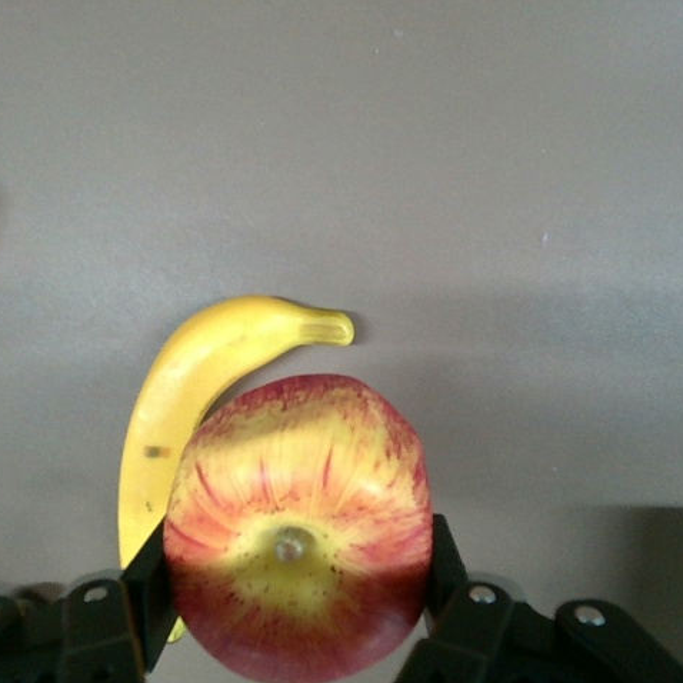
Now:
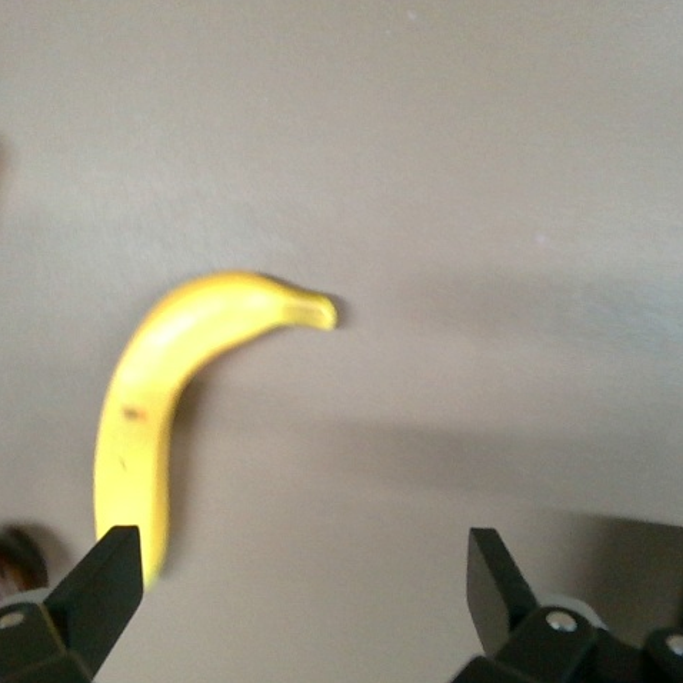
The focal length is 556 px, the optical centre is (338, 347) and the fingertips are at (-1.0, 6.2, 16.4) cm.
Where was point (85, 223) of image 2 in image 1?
[84, 262]
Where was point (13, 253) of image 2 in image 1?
[11, 299]
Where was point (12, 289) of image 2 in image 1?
[12, 336]
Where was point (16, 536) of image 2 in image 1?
[31, 597]
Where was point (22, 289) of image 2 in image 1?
[22, 336]
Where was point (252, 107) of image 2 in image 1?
[248, 133]
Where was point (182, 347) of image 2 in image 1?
[200, 378]
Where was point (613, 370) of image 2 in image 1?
[630, 362]
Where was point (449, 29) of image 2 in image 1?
[436, 43]
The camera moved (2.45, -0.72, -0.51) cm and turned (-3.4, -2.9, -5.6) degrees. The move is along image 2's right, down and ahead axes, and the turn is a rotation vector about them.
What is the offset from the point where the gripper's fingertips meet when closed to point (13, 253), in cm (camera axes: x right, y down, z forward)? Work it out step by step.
Same point in image 1: (11, 299)
Lens distortion: small
Corrected for the turn = (11, 299) rotated by (3.4, 2.9, 5.6) degrees = (53, 238)
Shift in x = 53 − 13 = 40 px
Pixels from centre = 53 − 338 = -285 px
Depth = (focal length × move right − pixels from centre × move ahead) / shift = (556 × 2.45 − (-285) × (-0.51)) / 40 = (1362.2 − 145.35) / 40 = 1216.85 / 40 = 30.4 cm
Right of the camera ≈ -18.0 cm
Down from the camera ≈ -5.2 cm
From the fingertips = (right, down, depth) − fingertips = (-18.0, -5.2, 30.4) − (-1.0, 6.2, 16.4) = (-17.0, -11.4, 14.0) cm
Between the fingers? no
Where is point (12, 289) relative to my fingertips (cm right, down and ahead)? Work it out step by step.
Same point in image 1: (12, 336)
Lens distortion: small
Corrected for the turn = (12, 336) rotated by (3.4, 2.9, 5.6) degrees = (51, 274)
Shift in x = 51 − 12 = 39 px
Pixels from centre = 51 − 338 = -287 px
Depth = (focal length × move right − pixels from centre × move ahead) / shift = (556 × 2.45 − (-287) × (-0.51)) / 39 = (1362.2 − 146.37) / 39 = 1215.83 / 39 = 31.2 cm
Right of the camera ≈ -18.5 cm
Down from the camera ≈ -3.3 cm
From the fingertips = (right, down, depth) − fingertips = (-18.5, -3.3, 31.2) − (-1.0, 6.2, 16.4) = (-17.5, -9.5, 14.8) cm
Between the fingers? no
